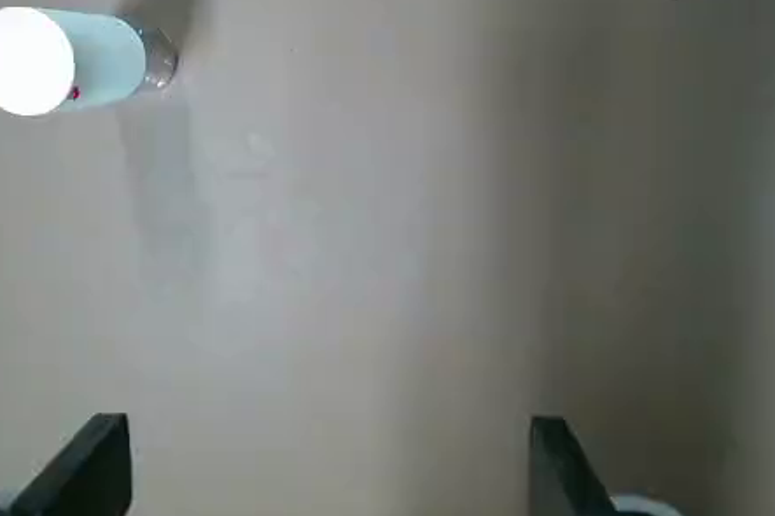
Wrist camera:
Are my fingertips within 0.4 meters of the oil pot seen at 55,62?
yes
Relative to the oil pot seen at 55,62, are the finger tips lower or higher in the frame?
lower
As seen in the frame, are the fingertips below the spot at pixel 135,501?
no
